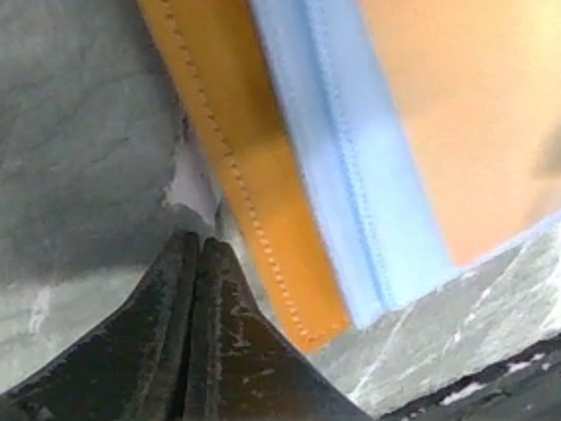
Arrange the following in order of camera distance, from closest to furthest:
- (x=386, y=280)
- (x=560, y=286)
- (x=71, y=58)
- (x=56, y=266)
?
1. (x=71, y=58)
2. (x=56, y=266)
3. (x=386, y=280)
4. (x=560, y=286)

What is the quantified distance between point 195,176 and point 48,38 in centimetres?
3.9

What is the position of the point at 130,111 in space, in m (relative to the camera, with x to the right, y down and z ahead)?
(-0.022, -0.015, 0.124)

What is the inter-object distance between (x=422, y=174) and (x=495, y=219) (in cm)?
2.8

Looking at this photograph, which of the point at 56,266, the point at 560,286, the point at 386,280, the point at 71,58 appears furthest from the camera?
the point at 560,286

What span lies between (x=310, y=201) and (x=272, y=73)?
0.030 metres

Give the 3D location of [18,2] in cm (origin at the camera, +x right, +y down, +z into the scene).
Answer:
(-3.3, -2.6, 10.4)

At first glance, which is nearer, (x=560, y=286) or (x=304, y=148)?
(x=304, y=148)

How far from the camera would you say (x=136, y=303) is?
10.8 cm

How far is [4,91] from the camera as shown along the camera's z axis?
11.1 centimetres

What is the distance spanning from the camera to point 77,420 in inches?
2.90

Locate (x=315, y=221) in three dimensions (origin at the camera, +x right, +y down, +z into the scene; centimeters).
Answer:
(0.6, 0.2, 14.8)

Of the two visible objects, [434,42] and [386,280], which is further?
[386,280]

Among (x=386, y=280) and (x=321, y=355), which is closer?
(x=386, y=280)

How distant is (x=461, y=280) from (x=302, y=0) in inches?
4.35

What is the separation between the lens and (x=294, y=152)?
5.31 inches

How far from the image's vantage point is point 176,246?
13.5 centimetres

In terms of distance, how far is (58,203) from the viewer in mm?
130

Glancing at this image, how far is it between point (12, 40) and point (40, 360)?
2.74 inches

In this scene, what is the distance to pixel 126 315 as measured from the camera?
4.10 inches

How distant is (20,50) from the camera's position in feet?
0.356

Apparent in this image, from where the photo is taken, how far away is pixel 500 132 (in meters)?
0.150

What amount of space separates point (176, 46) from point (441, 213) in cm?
6.6
